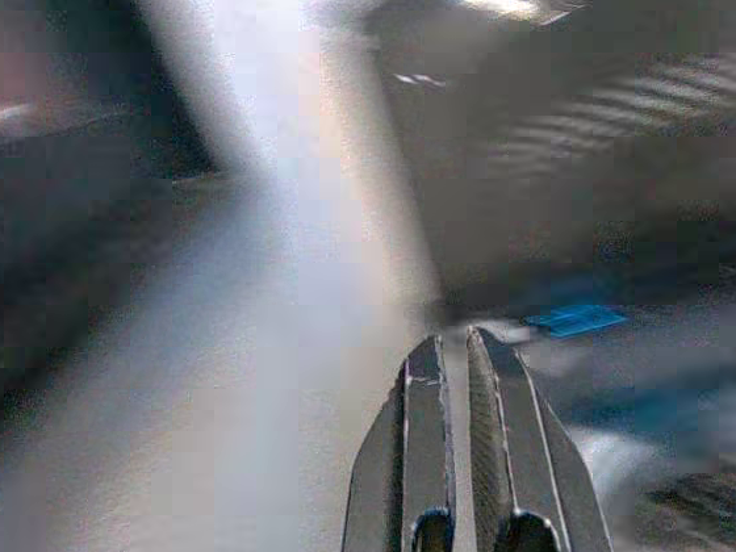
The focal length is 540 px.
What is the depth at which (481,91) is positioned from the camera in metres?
0.39

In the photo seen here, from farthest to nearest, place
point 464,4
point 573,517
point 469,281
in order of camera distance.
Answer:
point 469,281 > point 464,4 > point 573,517

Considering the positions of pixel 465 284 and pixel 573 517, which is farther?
pixel 465 284

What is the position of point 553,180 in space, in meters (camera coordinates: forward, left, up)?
(0.421, -0.149, 0.076)

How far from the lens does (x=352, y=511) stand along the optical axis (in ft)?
0.23

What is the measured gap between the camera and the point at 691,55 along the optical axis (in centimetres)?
37.1

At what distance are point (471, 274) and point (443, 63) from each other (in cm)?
16.6

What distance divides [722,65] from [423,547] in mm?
432

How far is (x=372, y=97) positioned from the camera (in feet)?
1.30

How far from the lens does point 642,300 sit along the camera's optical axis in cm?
43.3

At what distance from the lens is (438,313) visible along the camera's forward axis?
455 mm

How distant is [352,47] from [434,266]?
17.8cm

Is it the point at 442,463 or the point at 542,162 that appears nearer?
the point at 442,463

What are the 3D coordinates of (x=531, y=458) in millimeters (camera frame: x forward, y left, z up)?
(73, -23, -25)

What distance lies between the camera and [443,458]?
0.07 m

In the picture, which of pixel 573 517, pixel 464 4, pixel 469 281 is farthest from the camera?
pixel 469 281

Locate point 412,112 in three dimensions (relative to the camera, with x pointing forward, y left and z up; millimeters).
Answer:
(395, -33, 121)

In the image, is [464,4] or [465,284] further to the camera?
[465,284]

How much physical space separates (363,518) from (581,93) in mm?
399

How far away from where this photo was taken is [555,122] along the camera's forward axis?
0.40 meters

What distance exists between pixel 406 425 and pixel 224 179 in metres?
0.51

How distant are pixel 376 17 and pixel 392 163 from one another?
102 millimetres

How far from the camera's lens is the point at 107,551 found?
0.28 m
